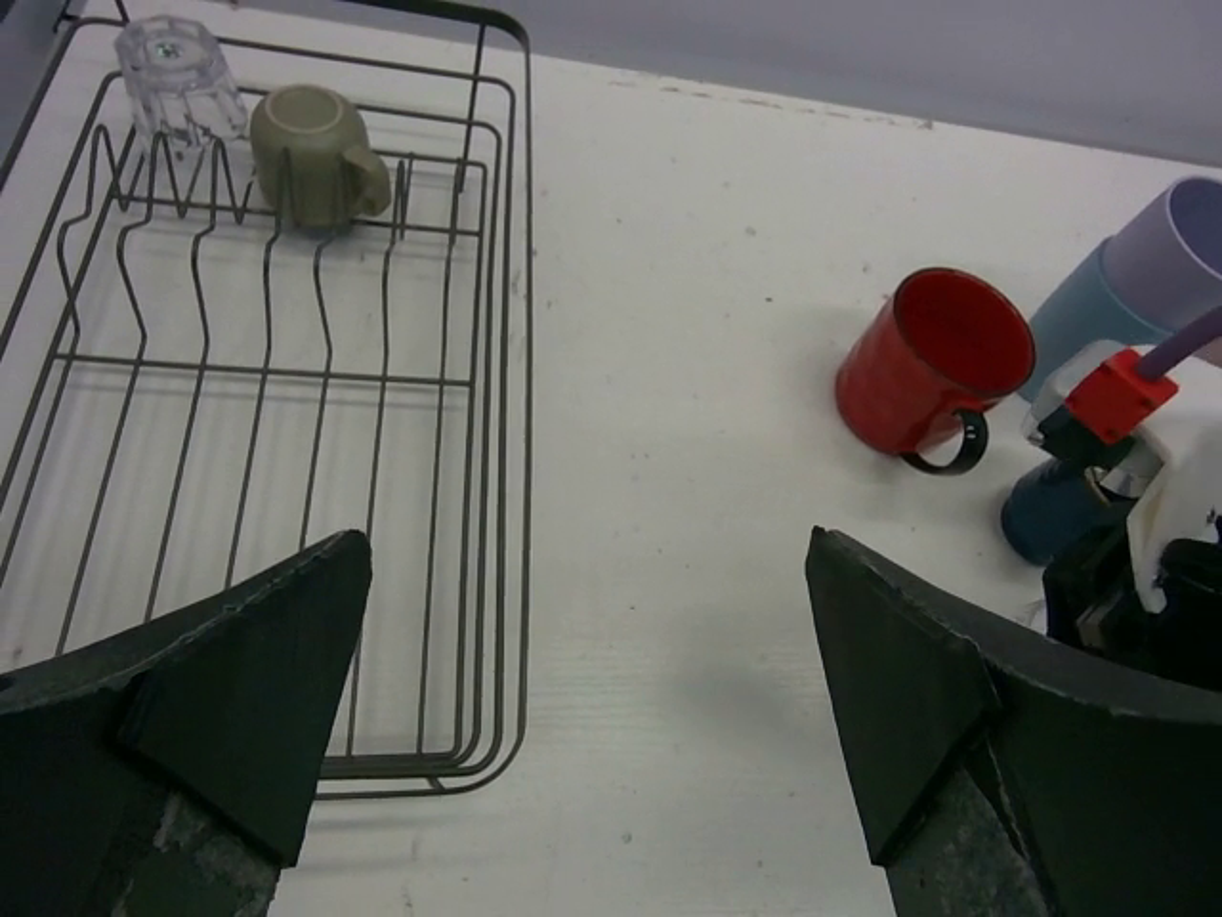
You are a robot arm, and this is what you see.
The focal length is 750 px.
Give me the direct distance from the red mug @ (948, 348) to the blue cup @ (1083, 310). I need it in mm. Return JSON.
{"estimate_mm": 81}

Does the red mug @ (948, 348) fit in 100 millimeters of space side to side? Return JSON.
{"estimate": true}

